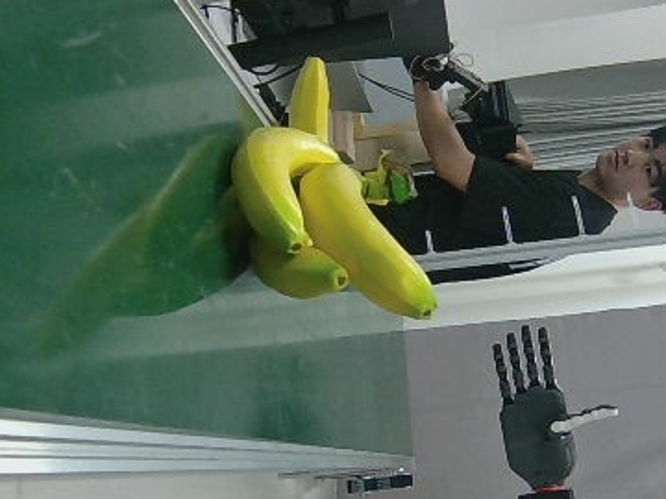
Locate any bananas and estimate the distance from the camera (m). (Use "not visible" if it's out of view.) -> (320, 217), 0.65 m
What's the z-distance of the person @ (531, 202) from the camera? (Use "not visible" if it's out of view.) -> 1.98 m
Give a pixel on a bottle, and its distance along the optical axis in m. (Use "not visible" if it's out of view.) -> not visible
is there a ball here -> Nope
